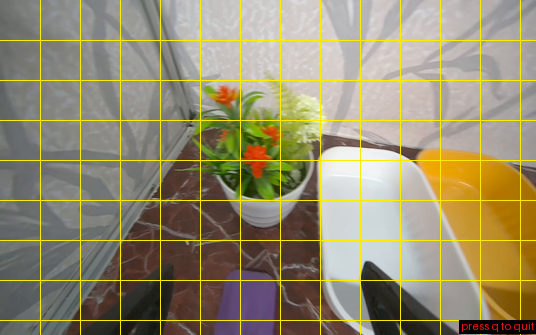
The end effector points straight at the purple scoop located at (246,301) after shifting 2 centimeters left and 16 centimeters down.
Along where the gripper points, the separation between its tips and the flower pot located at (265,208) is 12 centimeters.
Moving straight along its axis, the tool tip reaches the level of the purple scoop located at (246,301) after 8 centimeters.
